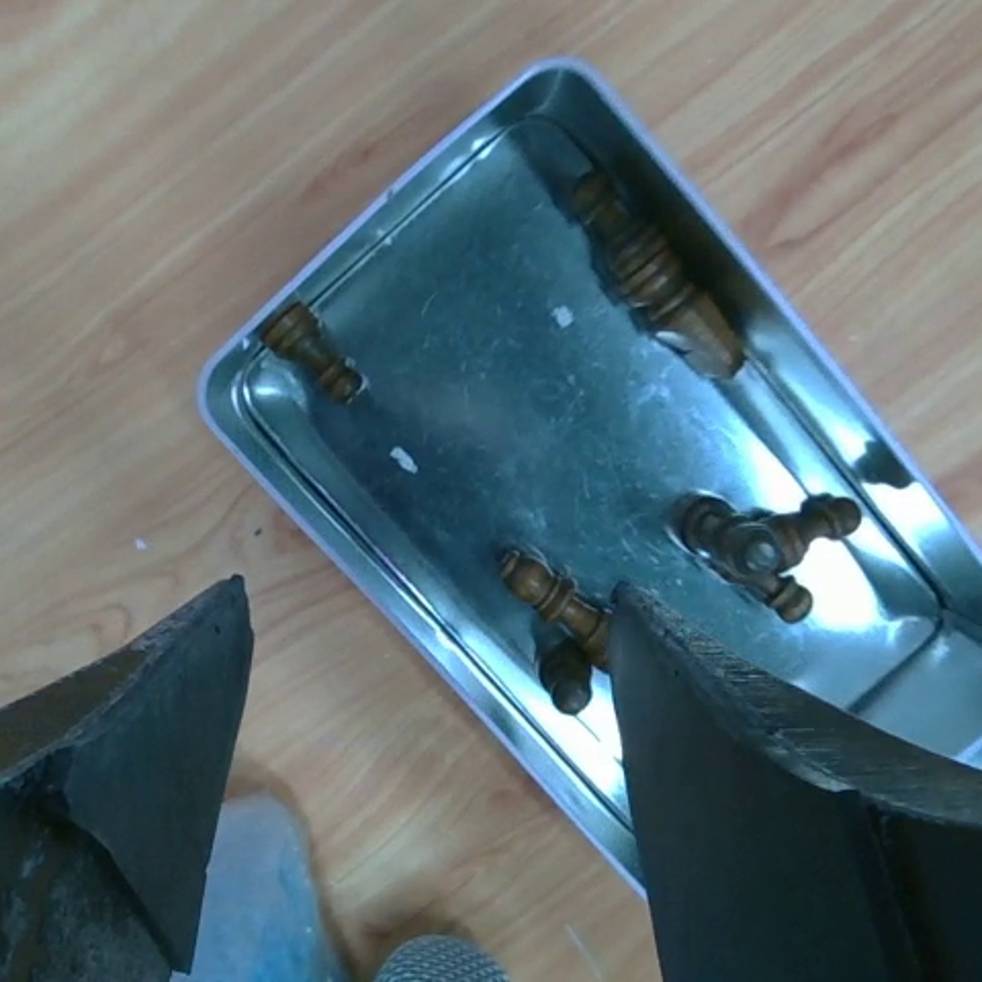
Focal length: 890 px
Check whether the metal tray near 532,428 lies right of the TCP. Yes.
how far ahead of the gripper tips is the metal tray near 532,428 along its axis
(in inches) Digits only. 3.6
